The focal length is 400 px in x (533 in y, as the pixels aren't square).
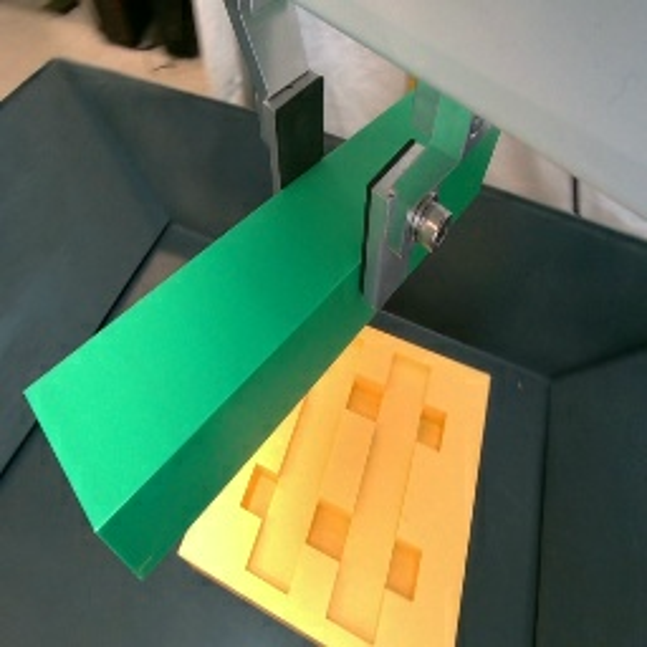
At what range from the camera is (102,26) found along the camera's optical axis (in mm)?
1887

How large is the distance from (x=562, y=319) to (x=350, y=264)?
37.1cm

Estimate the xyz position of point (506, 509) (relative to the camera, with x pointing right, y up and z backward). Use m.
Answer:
(0.194, -0.142, -0.398)

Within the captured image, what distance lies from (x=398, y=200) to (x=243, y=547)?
11.52 inches

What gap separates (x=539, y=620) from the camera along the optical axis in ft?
1.140

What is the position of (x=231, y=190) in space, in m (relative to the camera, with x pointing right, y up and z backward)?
(-0.109, 0.127, -0.506)

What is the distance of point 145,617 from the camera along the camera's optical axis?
0.362 meters

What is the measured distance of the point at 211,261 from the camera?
0.135 m

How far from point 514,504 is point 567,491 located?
0.161 ft

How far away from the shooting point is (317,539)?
36.0 cm

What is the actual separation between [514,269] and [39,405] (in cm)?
41.4

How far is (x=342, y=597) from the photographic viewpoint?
32.8 centimetres

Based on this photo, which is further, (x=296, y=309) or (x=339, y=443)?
(x=339, y=443)

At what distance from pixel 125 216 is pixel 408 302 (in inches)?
15.30

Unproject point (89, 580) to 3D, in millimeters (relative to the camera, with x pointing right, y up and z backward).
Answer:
(-218, -186, -376)

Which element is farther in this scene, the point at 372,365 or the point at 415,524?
the point at 372,365

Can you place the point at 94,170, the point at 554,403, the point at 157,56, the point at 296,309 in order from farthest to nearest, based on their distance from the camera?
the point at 157,56 → the point at 94,170 → the point at 554,403 → the point at 296,309

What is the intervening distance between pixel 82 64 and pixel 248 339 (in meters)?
0.525

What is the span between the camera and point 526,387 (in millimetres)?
456

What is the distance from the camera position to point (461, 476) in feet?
1.176

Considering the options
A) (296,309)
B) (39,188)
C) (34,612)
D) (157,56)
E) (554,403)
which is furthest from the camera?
(157,56)

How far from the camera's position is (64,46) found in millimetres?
1966

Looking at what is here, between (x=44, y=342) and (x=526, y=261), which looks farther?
(x=44, y=342)
